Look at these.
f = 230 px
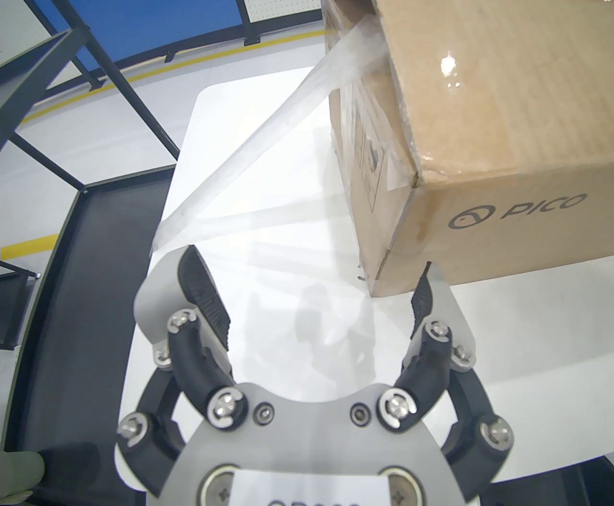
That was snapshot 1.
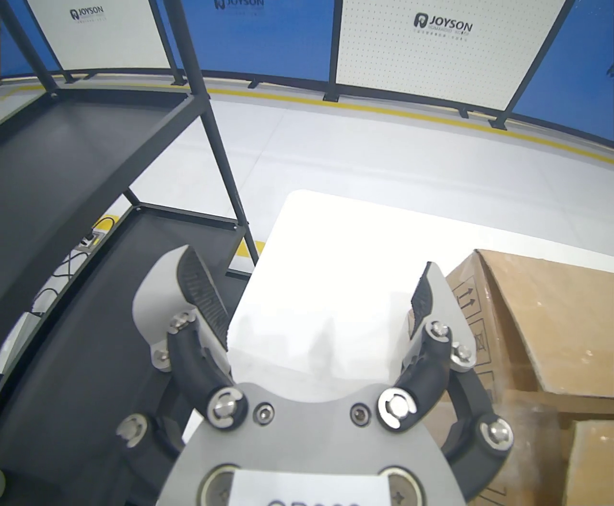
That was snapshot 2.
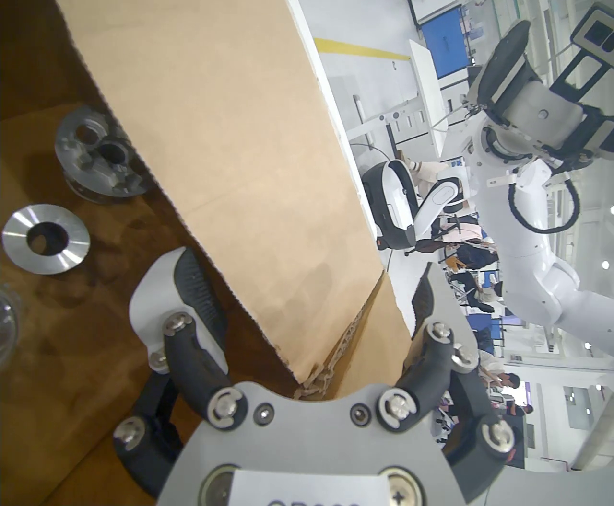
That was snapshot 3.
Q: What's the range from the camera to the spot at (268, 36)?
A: 113 mm
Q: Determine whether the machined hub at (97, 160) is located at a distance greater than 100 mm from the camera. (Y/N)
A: Y
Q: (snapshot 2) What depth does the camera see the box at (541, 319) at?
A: 148 mm
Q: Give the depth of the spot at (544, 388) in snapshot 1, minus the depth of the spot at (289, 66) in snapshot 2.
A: -1738 mm
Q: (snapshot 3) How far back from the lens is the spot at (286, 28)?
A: 123 mm
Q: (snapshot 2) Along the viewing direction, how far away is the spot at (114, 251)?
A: 626 mm
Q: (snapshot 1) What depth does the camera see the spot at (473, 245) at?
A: 133 mm
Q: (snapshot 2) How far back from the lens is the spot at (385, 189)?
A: 1398 mm
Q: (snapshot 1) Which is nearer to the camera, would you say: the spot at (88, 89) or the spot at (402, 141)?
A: The spot at (402, 141)
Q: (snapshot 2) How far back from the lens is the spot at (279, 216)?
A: 422 mm
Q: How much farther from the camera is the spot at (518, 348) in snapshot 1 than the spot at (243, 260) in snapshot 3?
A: 87 mm
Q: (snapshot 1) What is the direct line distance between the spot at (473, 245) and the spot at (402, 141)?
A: 85 mm
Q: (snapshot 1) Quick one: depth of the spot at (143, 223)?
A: 593 mm
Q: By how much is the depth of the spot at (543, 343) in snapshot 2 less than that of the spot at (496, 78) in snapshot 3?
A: 27 mm
